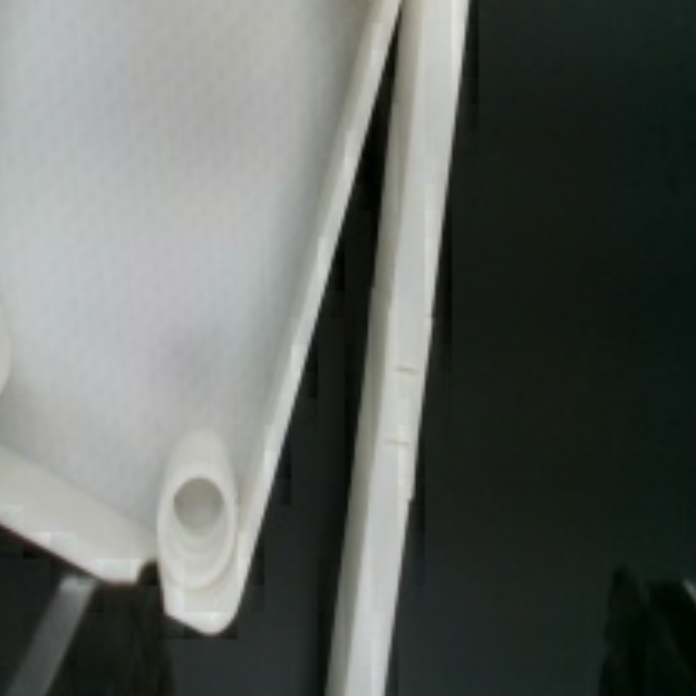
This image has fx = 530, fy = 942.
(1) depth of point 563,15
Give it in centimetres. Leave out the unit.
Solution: 27.1
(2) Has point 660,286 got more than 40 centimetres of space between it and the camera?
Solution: No.
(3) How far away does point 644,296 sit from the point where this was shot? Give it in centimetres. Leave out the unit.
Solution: 30.7
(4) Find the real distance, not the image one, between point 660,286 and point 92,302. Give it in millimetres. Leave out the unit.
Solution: 305
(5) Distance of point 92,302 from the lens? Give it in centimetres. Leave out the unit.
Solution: 23.3
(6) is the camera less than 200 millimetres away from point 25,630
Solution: No.
